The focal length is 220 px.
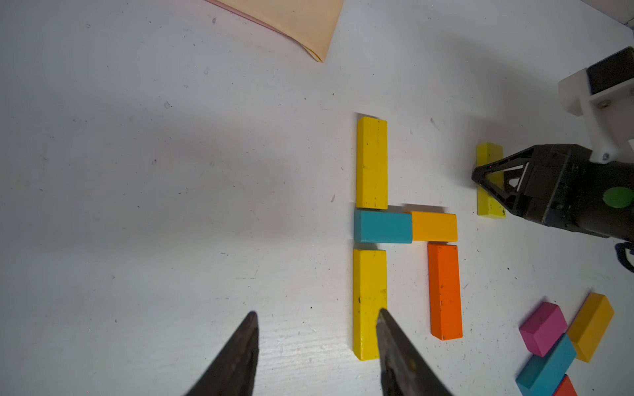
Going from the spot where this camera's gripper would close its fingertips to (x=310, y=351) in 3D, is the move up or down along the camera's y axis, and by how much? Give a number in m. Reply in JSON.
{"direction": "down", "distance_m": 0.083}

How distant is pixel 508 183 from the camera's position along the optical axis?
0.233m

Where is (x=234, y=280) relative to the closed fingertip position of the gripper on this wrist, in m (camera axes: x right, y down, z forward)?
(-0.069, 0.018, 0.095)

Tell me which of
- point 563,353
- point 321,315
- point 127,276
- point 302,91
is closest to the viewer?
point 127,276

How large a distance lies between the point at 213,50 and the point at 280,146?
4.14 inches

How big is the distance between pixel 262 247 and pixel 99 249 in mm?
120

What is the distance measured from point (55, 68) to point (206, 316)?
0.716 feet

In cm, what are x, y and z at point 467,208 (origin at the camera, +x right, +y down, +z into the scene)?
(18.9, 1.7, 27.6)

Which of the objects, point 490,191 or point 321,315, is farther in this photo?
point 490,191

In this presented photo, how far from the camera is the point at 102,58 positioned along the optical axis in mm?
183

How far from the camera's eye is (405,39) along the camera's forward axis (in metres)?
0.285

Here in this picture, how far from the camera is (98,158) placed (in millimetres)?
173

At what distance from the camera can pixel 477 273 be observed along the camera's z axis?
268 mm

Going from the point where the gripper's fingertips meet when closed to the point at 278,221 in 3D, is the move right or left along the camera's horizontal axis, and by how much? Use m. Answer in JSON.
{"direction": "left", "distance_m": 0.035}

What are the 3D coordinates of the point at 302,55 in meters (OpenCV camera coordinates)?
(-0.014, -0.139, 0.238)

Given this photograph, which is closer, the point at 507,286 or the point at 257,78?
the point at 257,78

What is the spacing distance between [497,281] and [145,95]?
421mm

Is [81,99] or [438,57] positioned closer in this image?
[81,99]

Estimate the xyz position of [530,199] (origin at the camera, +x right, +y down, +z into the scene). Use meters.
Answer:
(0.190, 0.004, 0.196)

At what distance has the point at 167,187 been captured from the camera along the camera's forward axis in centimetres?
18.5

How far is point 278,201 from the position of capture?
210 millimetres

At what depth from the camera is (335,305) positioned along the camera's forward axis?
0.212 meters

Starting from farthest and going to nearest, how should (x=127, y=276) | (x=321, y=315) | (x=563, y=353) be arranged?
(x=563, y=353) → (x=321, y=315) → (x=127, y=276)

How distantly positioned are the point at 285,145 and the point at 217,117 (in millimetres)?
66

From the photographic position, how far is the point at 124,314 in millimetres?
165

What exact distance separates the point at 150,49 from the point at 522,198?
0.355 meters

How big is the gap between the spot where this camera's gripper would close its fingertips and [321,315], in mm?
125
